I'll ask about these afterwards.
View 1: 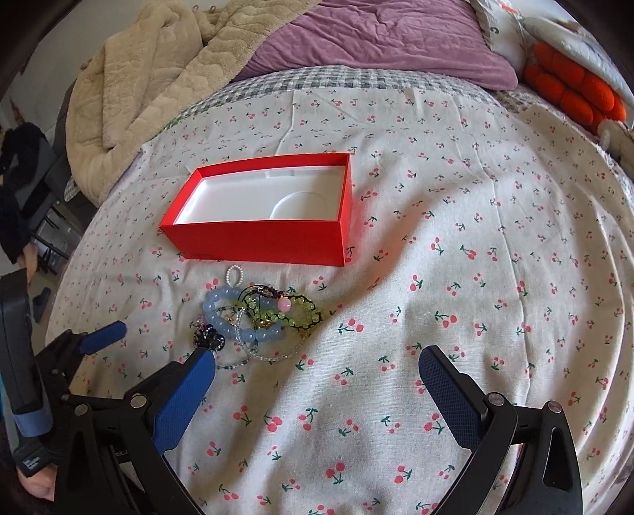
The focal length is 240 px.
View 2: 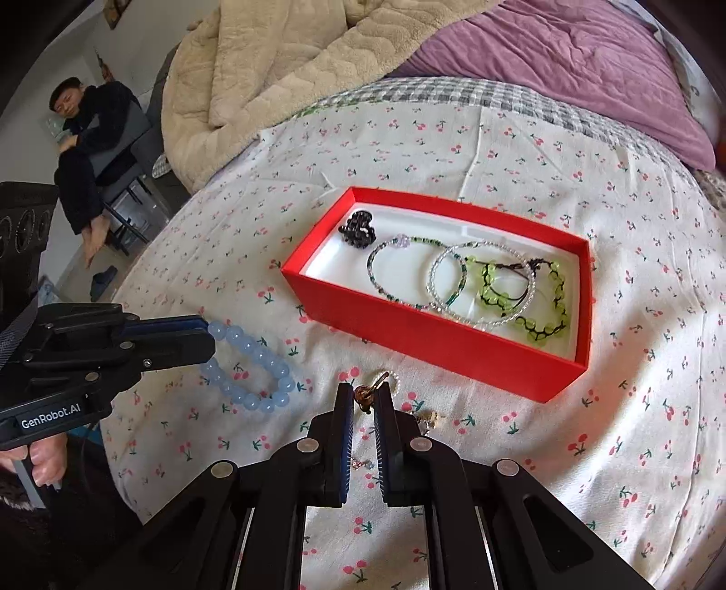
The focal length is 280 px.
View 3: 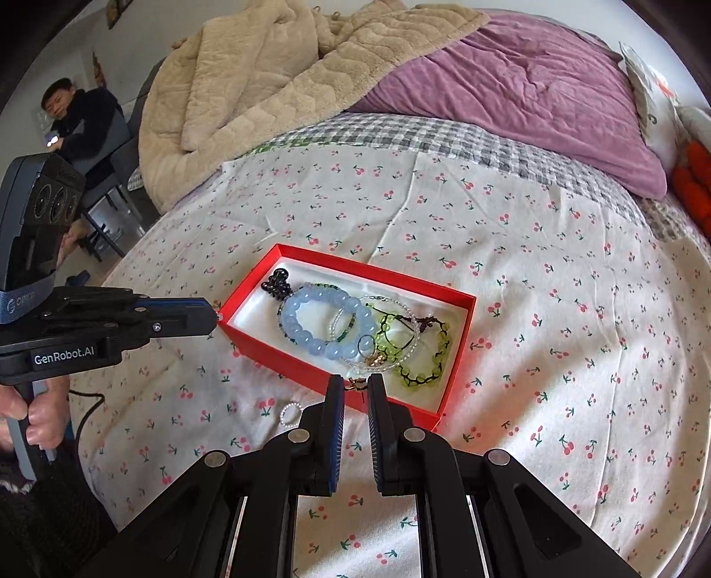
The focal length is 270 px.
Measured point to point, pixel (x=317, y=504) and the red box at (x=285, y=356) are 4.4 inches apart.
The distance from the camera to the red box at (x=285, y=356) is 6.8 inches.
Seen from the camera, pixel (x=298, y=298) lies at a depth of 8.6 inches.
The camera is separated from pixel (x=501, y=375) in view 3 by 7.7 inches.
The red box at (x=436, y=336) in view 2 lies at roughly 5.4 inches from the camera.
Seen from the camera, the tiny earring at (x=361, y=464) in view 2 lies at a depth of 5.7 inches.
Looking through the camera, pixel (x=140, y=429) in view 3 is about 7.6 inches away.
